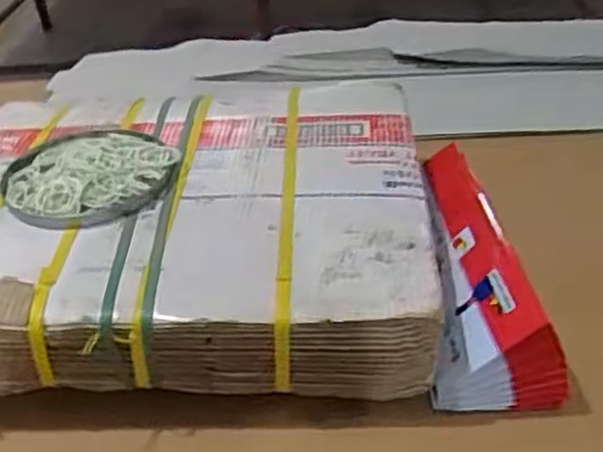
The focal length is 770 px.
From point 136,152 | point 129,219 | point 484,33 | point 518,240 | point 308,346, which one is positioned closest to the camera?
point 308,346

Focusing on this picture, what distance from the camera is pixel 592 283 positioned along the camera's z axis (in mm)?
1022

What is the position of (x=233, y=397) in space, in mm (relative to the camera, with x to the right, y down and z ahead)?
(-58, 146, 649)

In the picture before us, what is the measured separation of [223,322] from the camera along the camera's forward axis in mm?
601

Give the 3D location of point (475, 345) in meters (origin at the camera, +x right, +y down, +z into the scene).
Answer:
(0.144, 0.100, 0.644)

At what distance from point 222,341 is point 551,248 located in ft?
1.949

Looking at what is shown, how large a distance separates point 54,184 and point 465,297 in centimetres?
40.1

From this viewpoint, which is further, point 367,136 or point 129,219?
point 367,136

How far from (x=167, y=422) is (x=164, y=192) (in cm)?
21.9

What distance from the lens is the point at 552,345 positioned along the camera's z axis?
60.7cm

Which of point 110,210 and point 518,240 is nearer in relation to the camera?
point 110,210

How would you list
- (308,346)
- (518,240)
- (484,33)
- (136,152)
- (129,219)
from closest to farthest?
(308,346), (129,219), (136,152), (518,240), (484,33)

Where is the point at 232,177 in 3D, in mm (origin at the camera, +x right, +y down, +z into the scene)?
(-69, -48, 764)

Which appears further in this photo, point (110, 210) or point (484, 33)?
point (484, 33)

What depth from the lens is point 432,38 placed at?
1227mm

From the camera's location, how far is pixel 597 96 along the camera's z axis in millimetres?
1153

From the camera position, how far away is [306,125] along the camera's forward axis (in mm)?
842

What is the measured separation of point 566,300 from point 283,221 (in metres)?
0.521

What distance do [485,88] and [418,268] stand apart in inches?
23.79

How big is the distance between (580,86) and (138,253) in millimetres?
772

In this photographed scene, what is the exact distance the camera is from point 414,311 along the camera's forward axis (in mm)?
593

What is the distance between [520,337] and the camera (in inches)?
23.86

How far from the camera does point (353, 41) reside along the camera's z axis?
4.181 feet
